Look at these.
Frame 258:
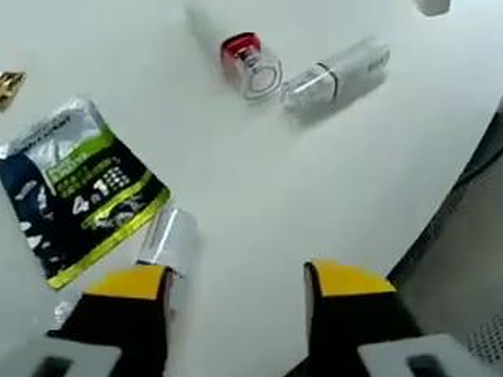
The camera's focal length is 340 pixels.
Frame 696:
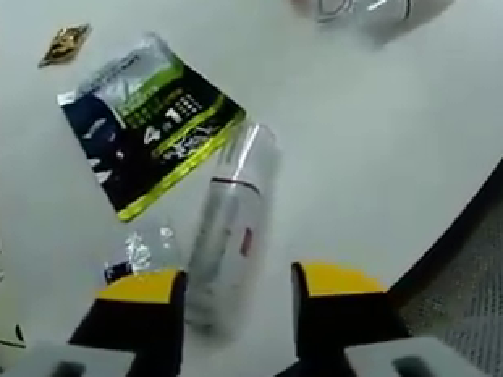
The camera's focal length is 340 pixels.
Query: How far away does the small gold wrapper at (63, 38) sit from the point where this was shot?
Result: Roughly 348 mm.
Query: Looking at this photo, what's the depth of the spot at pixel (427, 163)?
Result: Roughly 198 mm.
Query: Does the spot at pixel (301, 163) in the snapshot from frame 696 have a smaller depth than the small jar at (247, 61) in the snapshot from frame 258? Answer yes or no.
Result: Yes.
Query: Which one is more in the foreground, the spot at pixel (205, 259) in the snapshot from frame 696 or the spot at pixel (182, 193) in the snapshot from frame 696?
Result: The spot at pixel (205, 259) in the snapshot from frame 696.
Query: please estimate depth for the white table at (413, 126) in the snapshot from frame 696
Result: Roughly 210 mm.
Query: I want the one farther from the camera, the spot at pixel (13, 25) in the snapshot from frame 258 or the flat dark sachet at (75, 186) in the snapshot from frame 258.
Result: The spot at pixel (13, 25) in the snapshot from frame 258.
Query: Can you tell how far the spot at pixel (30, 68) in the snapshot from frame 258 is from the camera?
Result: Roughly 334 mm.
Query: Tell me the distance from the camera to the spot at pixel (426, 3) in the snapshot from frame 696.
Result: Roughly 237 mm.
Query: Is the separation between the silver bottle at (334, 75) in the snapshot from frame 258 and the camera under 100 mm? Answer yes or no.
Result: No.
